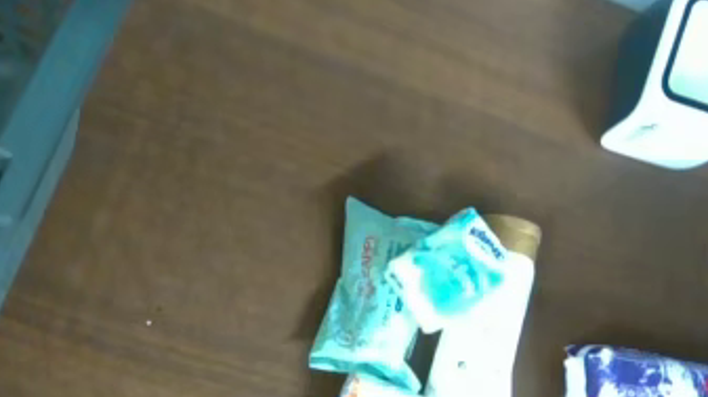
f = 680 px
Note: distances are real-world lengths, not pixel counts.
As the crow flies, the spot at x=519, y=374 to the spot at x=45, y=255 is 0.359 meters.
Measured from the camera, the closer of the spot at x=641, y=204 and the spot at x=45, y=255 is the spot at x=45, y=255.
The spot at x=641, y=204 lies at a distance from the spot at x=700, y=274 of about 0.074 meters.
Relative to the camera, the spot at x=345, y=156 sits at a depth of 0.531 meters.
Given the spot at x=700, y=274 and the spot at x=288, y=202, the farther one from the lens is the spot at x=700, y=274.
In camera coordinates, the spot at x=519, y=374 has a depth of 0.537 meters.
